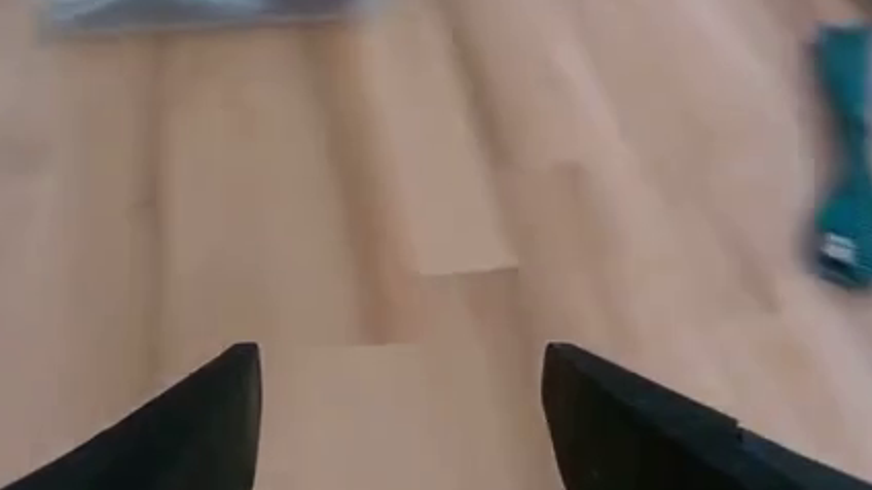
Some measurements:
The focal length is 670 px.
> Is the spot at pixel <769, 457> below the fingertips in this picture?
Yes.
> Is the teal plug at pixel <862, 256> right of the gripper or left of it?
For the teal plug at pixel <862, 256>, it's right.
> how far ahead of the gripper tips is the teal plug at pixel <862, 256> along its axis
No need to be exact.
About 15 cm along the axis.
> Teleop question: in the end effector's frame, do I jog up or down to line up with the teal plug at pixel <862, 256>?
It's down in the gripper's frame.
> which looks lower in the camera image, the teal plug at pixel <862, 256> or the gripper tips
In the camera image, the gripper tips appear lower than the teal plug at pixel <862, 256>.
